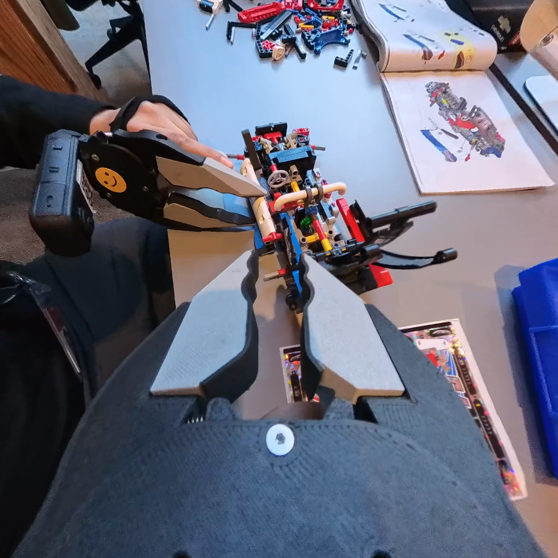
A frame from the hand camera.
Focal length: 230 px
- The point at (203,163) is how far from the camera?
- ~20.9 centimetres
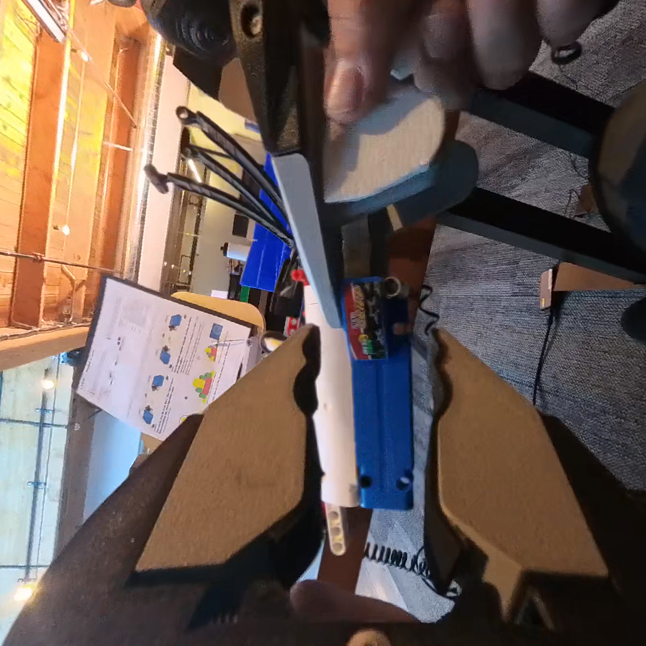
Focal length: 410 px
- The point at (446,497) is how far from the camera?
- ~6.9 centimetres
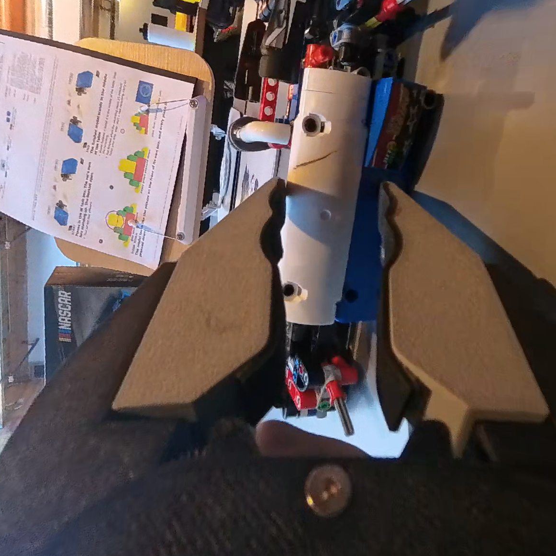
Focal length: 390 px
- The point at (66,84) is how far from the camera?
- ~59.5 centimetres
